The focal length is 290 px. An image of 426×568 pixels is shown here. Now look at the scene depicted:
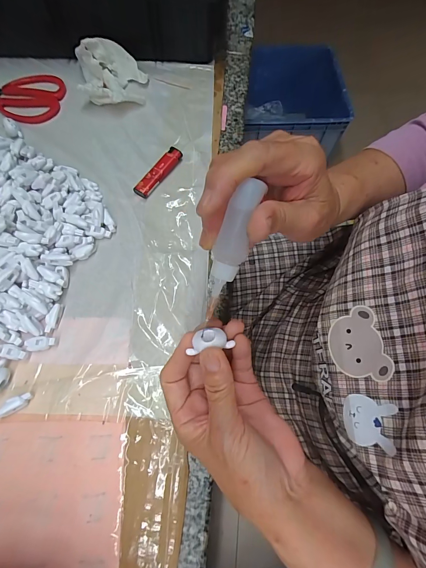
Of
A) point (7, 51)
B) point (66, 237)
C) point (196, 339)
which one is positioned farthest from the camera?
point (7, 51)

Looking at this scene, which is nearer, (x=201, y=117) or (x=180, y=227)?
(x=180, y=227)

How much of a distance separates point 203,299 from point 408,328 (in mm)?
176

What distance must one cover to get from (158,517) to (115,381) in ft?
0.369

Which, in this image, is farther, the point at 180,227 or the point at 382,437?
the point at 180,227

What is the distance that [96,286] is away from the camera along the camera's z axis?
301mm

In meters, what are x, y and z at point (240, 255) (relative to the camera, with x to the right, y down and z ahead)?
(0.017, -0.017, 0.178)

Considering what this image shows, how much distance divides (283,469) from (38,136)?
458 mm

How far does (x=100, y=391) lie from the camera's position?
261 millimetres

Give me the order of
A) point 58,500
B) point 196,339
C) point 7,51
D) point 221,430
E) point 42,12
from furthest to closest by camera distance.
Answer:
1. point 7,51
2. point 42,12
3. point 58,500
4. point 196,339
5. point 221,430

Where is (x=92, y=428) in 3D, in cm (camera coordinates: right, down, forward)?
(-10.4, 12.6, 25.1)

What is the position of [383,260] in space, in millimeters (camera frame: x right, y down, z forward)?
(125, -17, 211)

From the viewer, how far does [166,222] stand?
332 mm

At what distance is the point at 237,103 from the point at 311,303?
12.02 inches

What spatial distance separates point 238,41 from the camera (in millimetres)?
480

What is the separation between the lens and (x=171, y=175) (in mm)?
350

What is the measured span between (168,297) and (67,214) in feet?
0.467

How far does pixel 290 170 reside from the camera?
0.538ft

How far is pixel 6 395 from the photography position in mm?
261

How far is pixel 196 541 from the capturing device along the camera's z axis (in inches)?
9.11

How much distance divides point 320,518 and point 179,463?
0.114m

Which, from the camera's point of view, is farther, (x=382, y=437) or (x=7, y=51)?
(x=7, y=51)

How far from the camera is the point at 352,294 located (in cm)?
21.9
